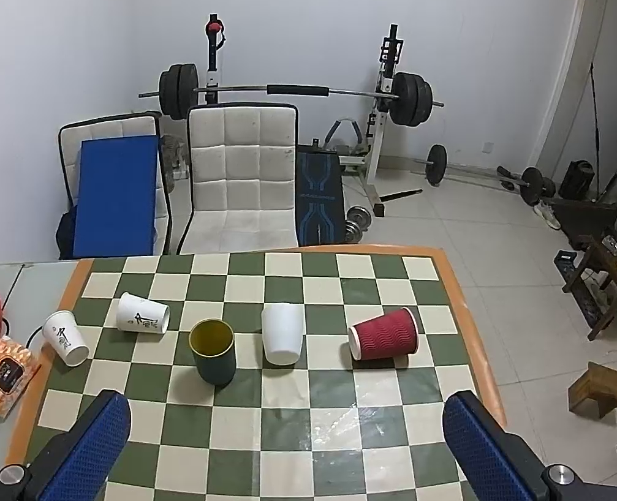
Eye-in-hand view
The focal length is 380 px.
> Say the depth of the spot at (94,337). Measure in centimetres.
64.4 centimetres from the camera.
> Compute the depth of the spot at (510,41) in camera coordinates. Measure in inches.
It's roughly 83.8 inches from the lens.
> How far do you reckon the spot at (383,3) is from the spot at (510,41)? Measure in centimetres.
Best guess: 99.4 centimetres.
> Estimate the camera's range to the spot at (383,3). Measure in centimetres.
The camera is 194.6 centimetres from the spot at (383,3).
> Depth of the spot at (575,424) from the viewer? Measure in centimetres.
Its depth is about 129.1 centimetres.
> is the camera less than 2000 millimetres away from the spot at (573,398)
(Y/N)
Y
